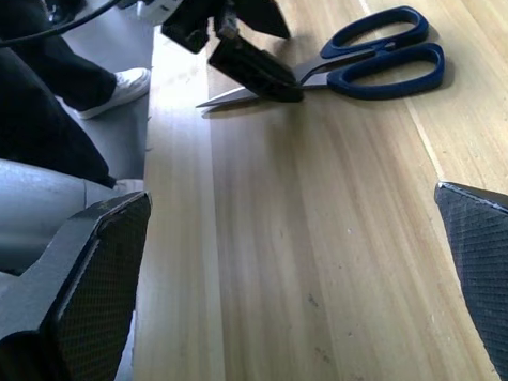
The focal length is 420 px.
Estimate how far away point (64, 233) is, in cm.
7.5
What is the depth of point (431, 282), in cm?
20.6
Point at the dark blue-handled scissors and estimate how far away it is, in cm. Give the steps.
Position in the image: (372, 57)
Opposite edges: (295, 78), (432, 44)
Span in the image = √((432 − 295)² + (78 − 44)²) = 141 px
Real span ≈ 9.6 cm
Depth = focal length × real span / span in the image = 420 × 9.6 / 141 = 28.6 cm
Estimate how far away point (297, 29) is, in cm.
34.7
